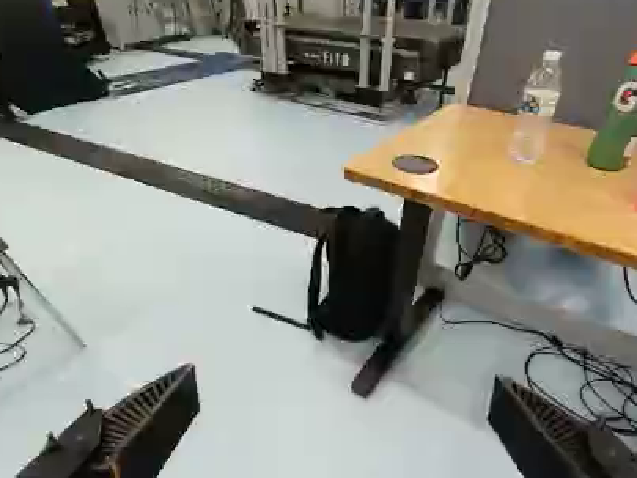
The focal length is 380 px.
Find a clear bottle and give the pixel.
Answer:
(538, 107)

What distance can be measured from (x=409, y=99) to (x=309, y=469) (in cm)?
329.7

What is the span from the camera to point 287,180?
7.553 ft

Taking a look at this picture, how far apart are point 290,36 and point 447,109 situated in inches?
106.42

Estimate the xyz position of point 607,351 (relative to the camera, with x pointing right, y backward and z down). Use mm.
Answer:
(933, -1100, 357)

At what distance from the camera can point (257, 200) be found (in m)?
2.08

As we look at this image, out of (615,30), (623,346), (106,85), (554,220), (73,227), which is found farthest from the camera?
(106,85)

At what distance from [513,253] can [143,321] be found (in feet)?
4.65

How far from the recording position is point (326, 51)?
3.27 m

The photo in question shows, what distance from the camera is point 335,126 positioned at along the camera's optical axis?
3109mm

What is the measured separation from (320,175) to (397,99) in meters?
1.37

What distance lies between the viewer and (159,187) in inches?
87.21

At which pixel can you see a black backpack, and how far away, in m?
[354,274], 1.126 m

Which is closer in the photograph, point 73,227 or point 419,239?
point 419,239

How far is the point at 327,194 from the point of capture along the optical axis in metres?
2.14

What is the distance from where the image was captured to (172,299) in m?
1.42

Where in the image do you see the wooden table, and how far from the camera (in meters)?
[502, 189], 0.677 meters

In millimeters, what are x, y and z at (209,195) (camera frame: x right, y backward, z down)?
(-584, -2133, -225)

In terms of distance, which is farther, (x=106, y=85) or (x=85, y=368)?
(x=106, y=85)

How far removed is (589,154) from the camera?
759 mm

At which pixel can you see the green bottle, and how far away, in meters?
[623, 110], 0.678 meters
